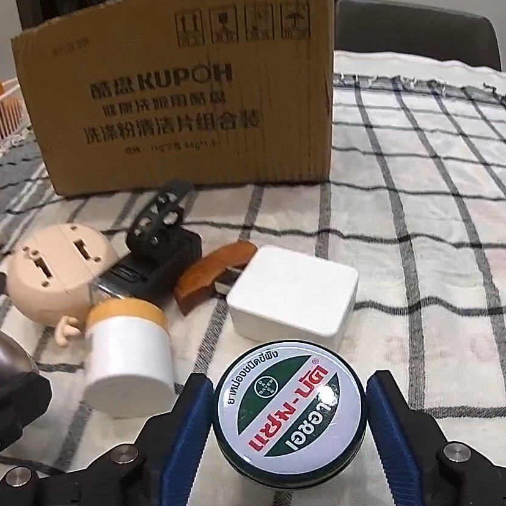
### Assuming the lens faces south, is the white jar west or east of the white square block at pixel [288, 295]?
East.

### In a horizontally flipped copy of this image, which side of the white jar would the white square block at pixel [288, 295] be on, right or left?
Left.

